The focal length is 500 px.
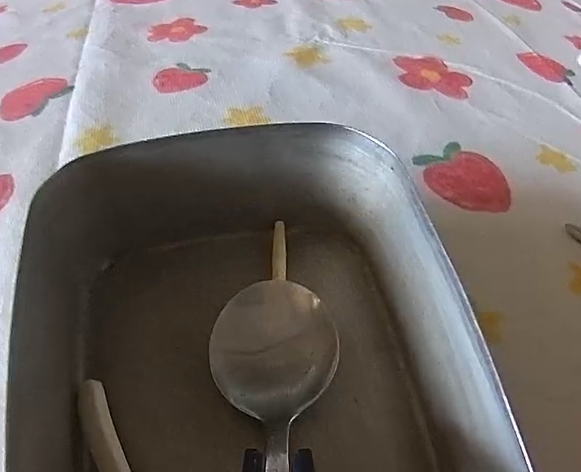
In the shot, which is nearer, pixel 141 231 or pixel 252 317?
pixel 252 317

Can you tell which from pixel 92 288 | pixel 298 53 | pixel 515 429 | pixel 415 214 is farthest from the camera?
pixel 298 53

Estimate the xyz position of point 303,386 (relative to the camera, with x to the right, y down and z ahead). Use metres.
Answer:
(0.004, 0.044, 0.142)

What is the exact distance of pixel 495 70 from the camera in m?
0.338

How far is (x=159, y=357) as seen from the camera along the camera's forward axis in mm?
169

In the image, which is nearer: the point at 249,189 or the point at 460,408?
the point at 460,408

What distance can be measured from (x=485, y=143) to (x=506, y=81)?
96 mm

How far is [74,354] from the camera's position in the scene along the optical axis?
0.527 feet

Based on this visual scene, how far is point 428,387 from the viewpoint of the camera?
15.4 cm

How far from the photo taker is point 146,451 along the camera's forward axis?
0.146 meters

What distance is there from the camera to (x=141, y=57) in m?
0.321

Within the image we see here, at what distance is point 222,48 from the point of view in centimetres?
32.7

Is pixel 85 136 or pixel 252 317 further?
pixel 85 136

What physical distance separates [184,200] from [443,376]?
111 millimetres

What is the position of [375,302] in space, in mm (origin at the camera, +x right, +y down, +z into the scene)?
(33, 25, 189)

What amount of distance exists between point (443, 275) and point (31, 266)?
120mm

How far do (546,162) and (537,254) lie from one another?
0.267 ft

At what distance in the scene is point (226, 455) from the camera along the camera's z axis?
14.7 centimetres

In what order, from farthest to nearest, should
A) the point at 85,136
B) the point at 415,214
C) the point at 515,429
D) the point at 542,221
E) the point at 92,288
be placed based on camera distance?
the point at 85,136 → the point at 542,221 → the point at 92,288 → the point at 415,214 → the point at 515,429

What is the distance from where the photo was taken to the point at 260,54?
12.69 inches

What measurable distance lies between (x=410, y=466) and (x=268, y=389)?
0.055 metres

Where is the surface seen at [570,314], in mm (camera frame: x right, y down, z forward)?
(124, 29, 193)

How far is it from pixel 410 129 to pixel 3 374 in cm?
23.5
